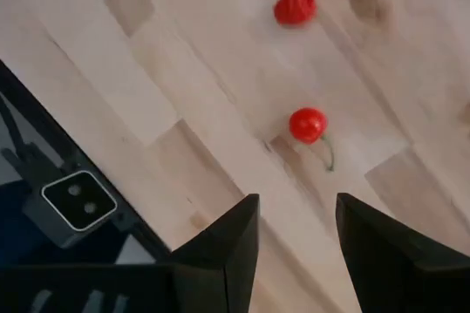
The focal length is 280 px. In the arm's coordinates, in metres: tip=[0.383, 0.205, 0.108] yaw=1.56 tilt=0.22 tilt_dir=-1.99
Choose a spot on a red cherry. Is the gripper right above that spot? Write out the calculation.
Red cherry: at (308, 124)
Where the gripper would land: (319, 142)
Offset right in the image ≈ -0.007 m
Offset up in the image ≈ 0.017 m
Image right, in the arm's axes = (cos(yaw), sin(yaw)) = (cos(1.56), sin(1.56)) = (0.011, 1.000)
Image up, in the arm's axes = (-sin(yaw), cos(yaw)) = (-1.000, 0.011)
Move = offset right × image right + offset up × image up = -0.007 × (0.011, 1.000) + 0.017 × (-1.000, 0.011) = (-0.017, -0.007) m
New position = tip + move = (0.383, 0.205) + (-0.017, -0.007) = (0.366, 0.198) m
Distance to move = √((-0.017)² + (-0.007)²) = 0.018 m
Lined up (within 0.02 m)? 0.018 < 0.02, so yes
